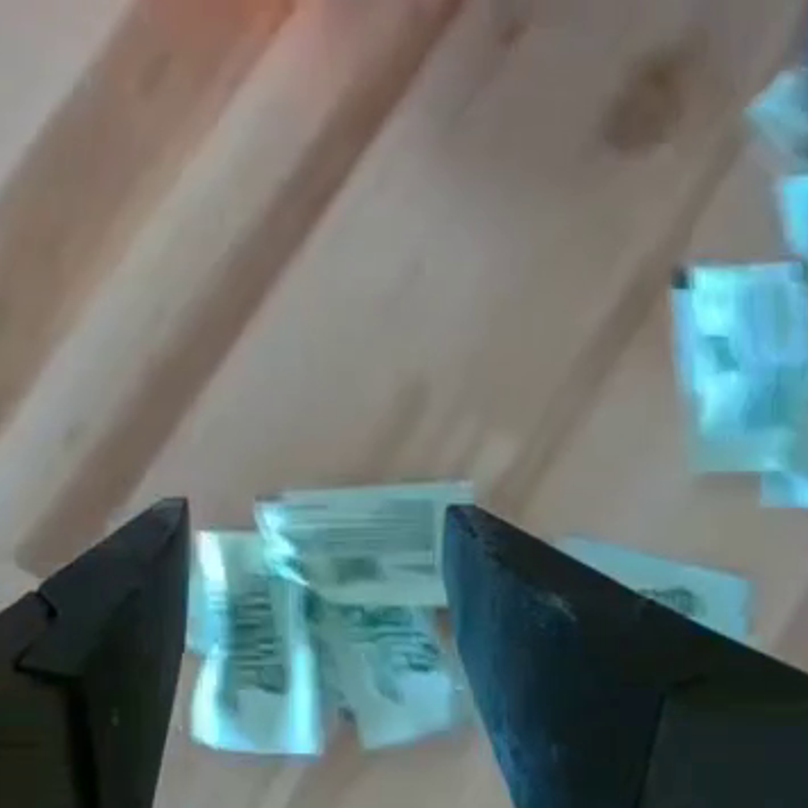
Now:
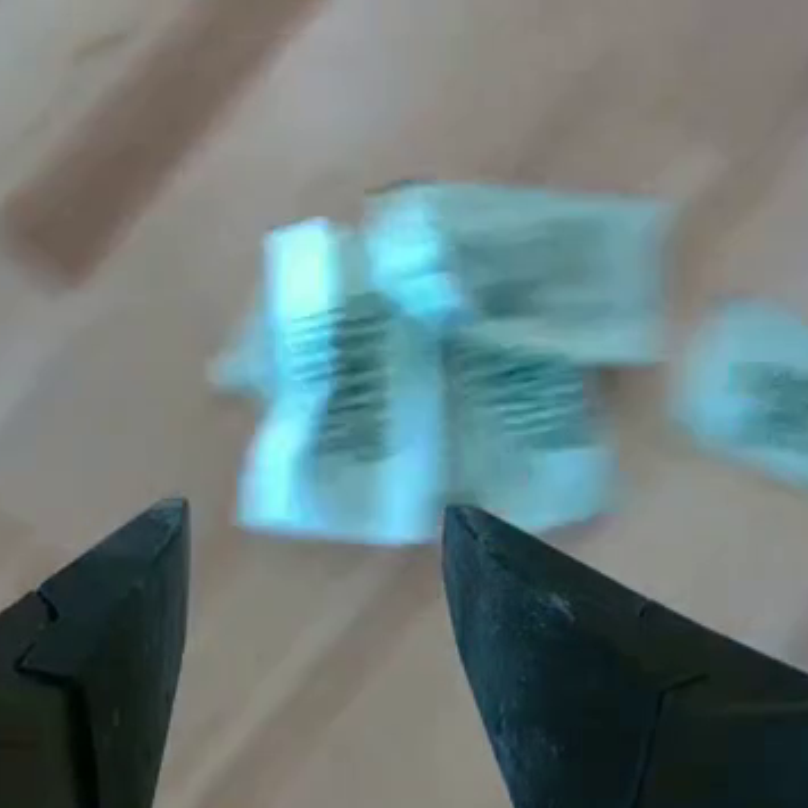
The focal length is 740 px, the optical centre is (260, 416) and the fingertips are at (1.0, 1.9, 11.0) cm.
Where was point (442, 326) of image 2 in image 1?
[311, 593]
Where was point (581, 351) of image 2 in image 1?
[418, 601]
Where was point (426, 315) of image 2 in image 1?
[298, 586]
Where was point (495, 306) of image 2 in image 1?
[348, 573]
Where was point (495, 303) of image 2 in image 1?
[348, 572]
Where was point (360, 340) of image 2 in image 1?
[254, 608]
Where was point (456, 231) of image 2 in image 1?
[313, 523]
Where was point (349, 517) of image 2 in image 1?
[263, 738]
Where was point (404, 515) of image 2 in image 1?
[304, 734]
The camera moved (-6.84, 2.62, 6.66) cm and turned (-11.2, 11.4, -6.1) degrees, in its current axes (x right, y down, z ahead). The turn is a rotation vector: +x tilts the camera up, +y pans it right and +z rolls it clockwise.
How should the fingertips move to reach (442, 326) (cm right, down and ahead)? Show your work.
In image 1: (311, 593)
Lens distortion: small
With the camera's turn undone = (311, 593) rotated by (11.2, -11.4, 6.1) degrees = (152, 442)
Shift in x = 152 − 442 = -290 px
Pixels from centre = 152 − 260 = -108 px
Depth = (focal length × move right − pixels from centre × move ahead) ÷ shift = (740 × (-6.84) − (-108) × 6.66) ÷ (-290) = (-5061.6 − (-719.28)) ÷ (-290) = -4342.32 ÷ (-290) = 15.0 cm
Right of the camera = (x − centre x) × depth ÷ focal length = (442 − 260) × 15.0 ÷ 740 = 3.7 cm
Down from the camera = (y − centre y) × depth ÷ focal length = (326 − 416) × 15.0 ÷ 740 = -1.8 cm
Offset = (right, down, depth) − fingertips = (3.7, -1.8, 15.0) − (1.0, 1.9, 11.0) = (2.7, -3.7, 4.0) cm
Between the fingers? no
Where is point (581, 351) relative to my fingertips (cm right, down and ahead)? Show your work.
In image 1: (418, 601)
Lens distortion: small
With the camera's turn undone = (418, 601) rotated by (11.2, -11.4, 6.1) degrees = (254, 458)
Shift in x = 254 − 581 = -327 px
Pixels from centre = 254 − 260 = -6 px
Depth = (focal length × move right − pixels from centre × move ahead) ÷ shift = (740 × (-6.84) − (-6) × 6.66) ÷ (-327) = (-5061.6 − (-39.96)) ÷ (-327) = -5021.64 ÷ (-327) = 15.4 cm
Right of the camera = (x − centre x) × depth ÷ focal length = (581 − 260) × 15.4 ÷ 740 = 6.7 cm
Down from the camera = (y − centre y) × depth ÷ focal length = (351 − 416) × 15.4 ÷ 740 = -1.4 cm
Offset = (right, down, depth) − fingertips = (6.7, -1.4, 15.4) − (1.0, 1.9, 11.0) = (5.7, -3.3, 4.4) cm
Between the fingers? no
